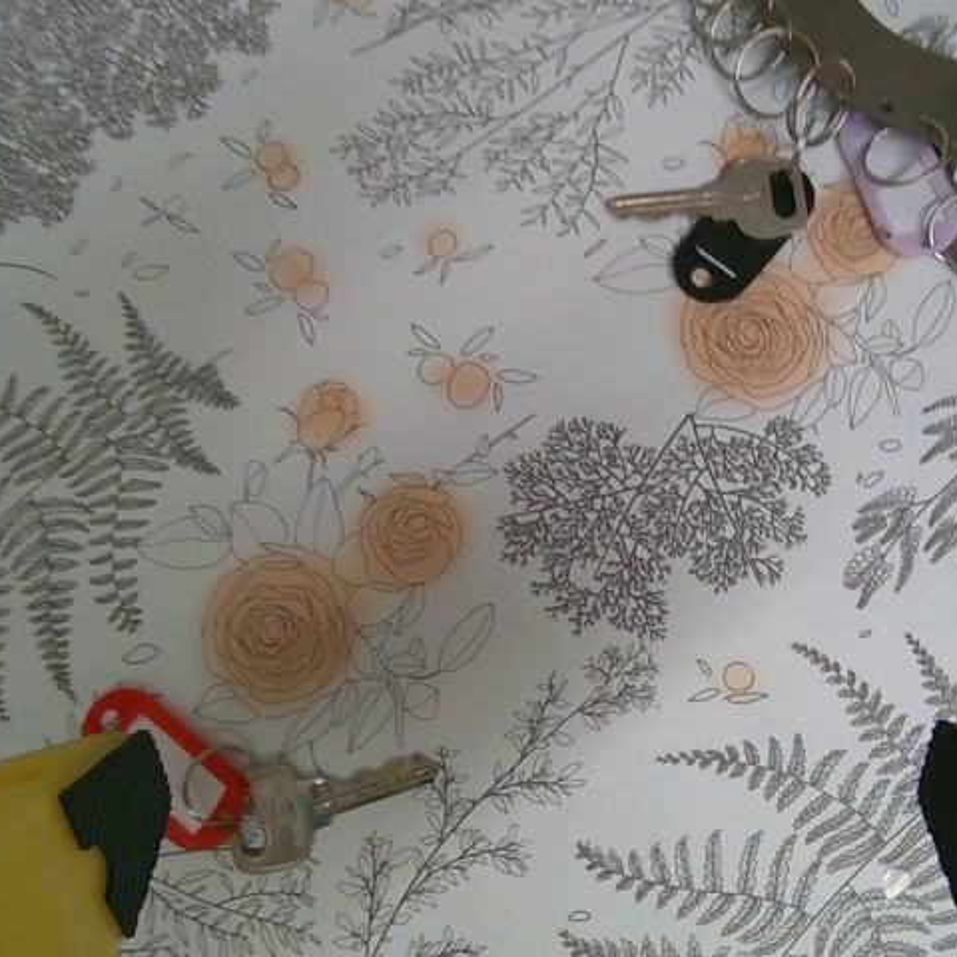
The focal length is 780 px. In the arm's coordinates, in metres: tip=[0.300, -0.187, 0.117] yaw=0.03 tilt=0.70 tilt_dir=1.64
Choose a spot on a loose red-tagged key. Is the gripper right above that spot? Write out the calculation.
Loose red-tagged key: pixel (262, 794)
Going straight down, the gripper lands at: (555, 719)
Error right in the image ≈ -0.072 m
Error up in the image ≈ -0.017 m
Image right, in the arm's axes = (cos(yaw), sin(yaw)) = (cos(0.03), sin(0.03)) = (1.000, 0.030)
Image up, in the arm's axes = (-sin(yaw), cos(yaw)) = (-0.030, 1.000)
Move = error right · image right + error up · image up = -0.072 · (1.000, 0.030) + (-0.017) · (-0.030, 1.000) = (-0.071, -0.019) m
New position = tip + move = (0.300, -0.187) + (-0.071, -0.019) = (0.229, -0.206) m
Length of the move = √((-0.071)² + (-0.019)²) = 0.073 m
Lined up (within 0.02 m)? 0.073 ≥ 0.02, so no
